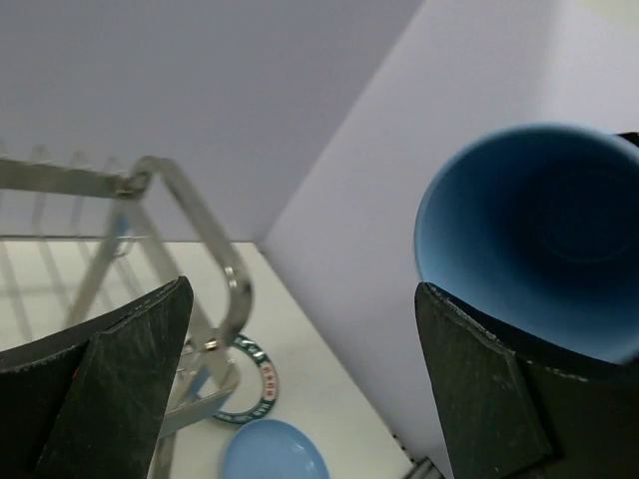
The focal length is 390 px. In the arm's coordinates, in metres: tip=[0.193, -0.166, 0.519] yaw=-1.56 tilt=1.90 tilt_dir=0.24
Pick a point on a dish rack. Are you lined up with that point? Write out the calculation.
Dish rack: at (130, 229)
Where the gripper would land if it went straight down: below the picture
Error right in the picture ≈ -0.108 m
Error up in the picture ≈ 0.224 m
Picture right, in the arm's axes = (cos(yaw), sin(yaw)) = (cos(-1.56), sin(-1.56)) = (0.011, -1.000)
Picture up, in the arm's axes = (-sin(yaw), cos(yaw)) = (1.000, 0.011)
Move = error right · picture right + error up · picture up = -0.108 · (0.011, -1.000) + 0.224 · (1.000, 0.011) = (0.223, 0.110) m
New position = tip + move = (0.193, -0.166) + (0.223, 0.110) = (0.416, -0.056) m
Length of the move = √(0.223² + 0.110²) = 0.249 m
Lined up (within 0.02 m)? 0.249 ≥ 0.02, so no
